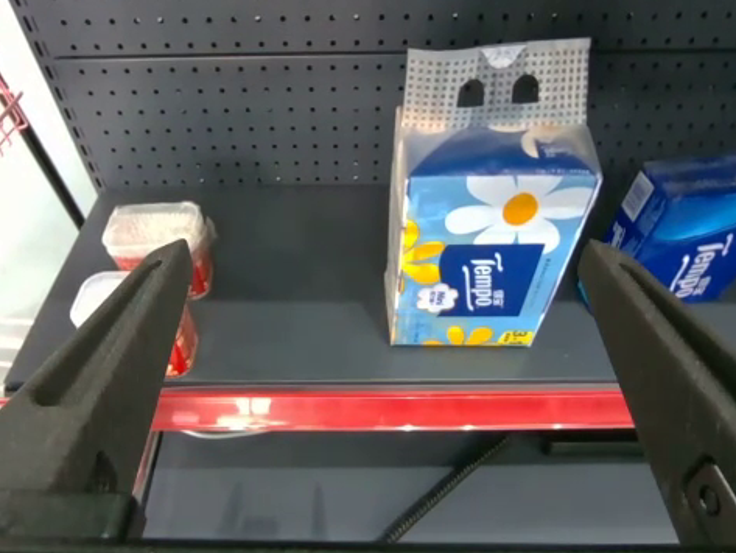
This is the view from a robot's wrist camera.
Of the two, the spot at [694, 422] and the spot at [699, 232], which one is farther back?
The spot at [699, 232].
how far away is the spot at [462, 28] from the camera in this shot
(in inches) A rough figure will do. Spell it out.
Twenty-one inches.
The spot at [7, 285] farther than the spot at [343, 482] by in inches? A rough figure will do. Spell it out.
Twelve inches.
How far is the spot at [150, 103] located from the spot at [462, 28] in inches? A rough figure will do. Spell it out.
Fourteen inches.
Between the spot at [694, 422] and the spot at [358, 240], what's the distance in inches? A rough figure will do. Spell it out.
Twenty inches.
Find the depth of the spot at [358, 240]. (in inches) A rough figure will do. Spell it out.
Twenty-three inches.
